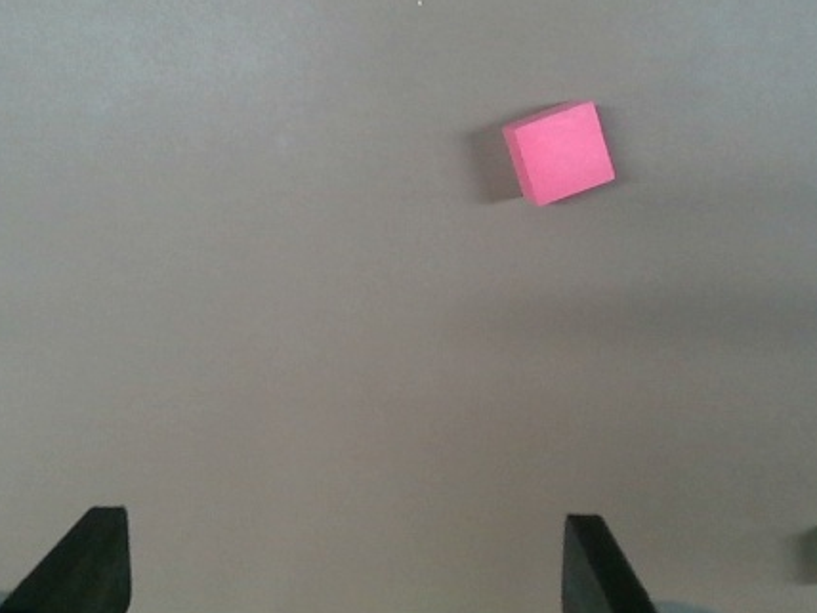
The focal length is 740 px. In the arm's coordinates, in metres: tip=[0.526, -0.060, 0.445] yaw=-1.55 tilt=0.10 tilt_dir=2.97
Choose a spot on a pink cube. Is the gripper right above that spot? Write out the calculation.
Pink cube: pixel (560, 153)
Spot straight below the gripper: (391, 248)
Error right in the picture ~ 0.125 m
Error up in the picture ~ 0.076 m
Picture right, in the arm's axes = (cos(yaw), sin(yaw)) = (cos(-1.55), sin(-1.55)) = (0.021, -1.000)
Picture up, in the arm's axes = (-sin(yaw), cos(yaw)) = (1.000, 0.021)
Move = error right * picture right + error up * picture up = 0.125 * (0.021, -1.000) + 0.076 * (1.000, 0.021) = (0.079, -0.123) m
New position = tip + move = (0.526, -0.060) + (0.079, -0.123) = (0.605, -0.183) m
Length of the move = sqrt(0.079**2 + (-0.123)**2) = 0.146 m
Lined up (within 0.02 m)? 0.146 >= 0.02, so no
